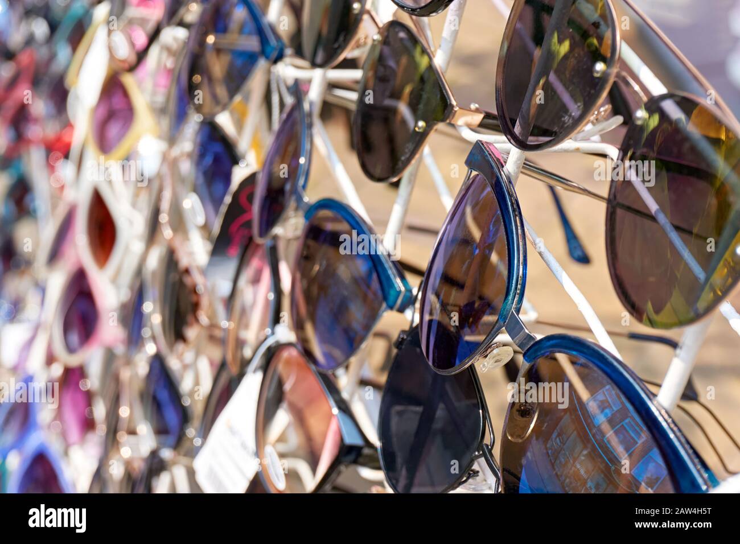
The range from the camera to the blue-framed sunglasses at pixel (553, 363) is twenty-eight centimetres.
From the lens, the dark lens at pixel (464, 277) is about thirty-one centimetres away.
From the dark lens at pixel (464, 277) to the blue-framed sunglasses at pixel (553, 363) it is four centimetres.
